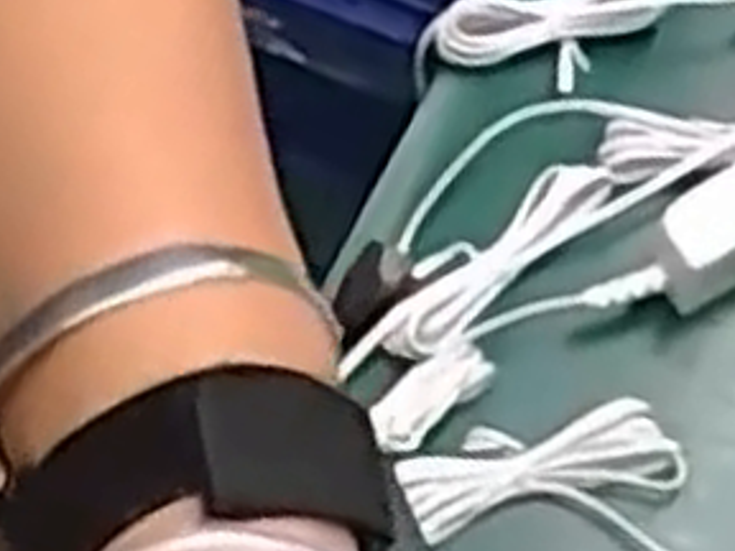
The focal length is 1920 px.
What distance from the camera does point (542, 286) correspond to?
1.924 feet

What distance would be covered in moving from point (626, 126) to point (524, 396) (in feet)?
0.301

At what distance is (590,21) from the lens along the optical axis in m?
0.614

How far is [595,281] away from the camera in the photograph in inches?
22.96

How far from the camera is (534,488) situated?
0.564 meters

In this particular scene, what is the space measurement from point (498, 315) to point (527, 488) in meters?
0.056

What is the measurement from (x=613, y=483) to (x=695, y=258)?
7.1cm

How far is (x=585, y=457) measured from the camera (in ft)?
1.849

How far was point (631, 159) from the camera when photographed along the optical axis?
0.602m

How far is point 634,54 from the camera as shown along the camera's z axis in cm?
63.2

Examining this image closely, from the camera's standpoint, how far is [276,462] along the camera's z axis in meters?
0.282

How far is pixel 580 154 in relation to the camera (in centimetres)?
60.5

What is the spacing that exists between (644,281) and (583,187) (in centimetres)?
4.0

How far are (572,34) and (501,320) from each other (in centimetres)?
10.3

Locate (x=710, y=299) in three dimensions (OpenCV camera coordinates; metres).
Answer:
(0.108, 0.008, 0.594)

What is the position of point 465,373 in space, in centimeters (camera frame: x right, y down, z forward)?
(3.0, 2.9, 57.4)

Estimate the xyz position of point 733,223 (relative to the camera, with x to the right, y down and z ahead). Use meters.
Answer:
(0.109, -0.016, 0.565)

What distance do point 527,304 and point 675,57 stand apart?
121mm
